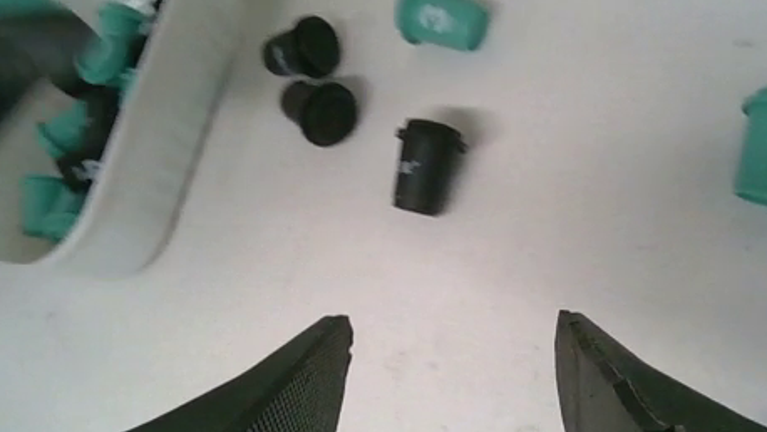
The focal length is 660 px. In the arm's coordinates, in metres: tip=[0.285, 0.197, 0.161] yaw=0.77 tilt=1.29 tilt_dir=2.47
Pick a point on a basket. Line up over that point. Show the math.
Basket: at (163, 101)
Going straight down, the gripper lands at: (594, 418)
Offset right in the picture ≈ -0.228 m
Offset up in the picture ≈ 0.192 m
Picture right, in the arm's axes = (cos(yaw), sin(yaw)) = (cos(0.77), sin(0.77)) = (0.718, 0.696)
Picture up, in the arm's axes = (-sin(yaw), cos(yaw)) = (-0.696, 0.718)
Move = offset right · picture right + offset up · picture up = -0.228 · (0.718, 0.696) + 0.192 · (-0.696, 0.718) = (-0.297, -0.021) m
Goal = tip + move = (0.285, 0.197) + (-0.297, -0.021) = (-0.012, 0.176) m
Distance to move = √((-0.297)² + (-0.021)²) = 0.298 m
Lined up before moving (within 0.02 m)? 0.298 ≥ 0.02, so no
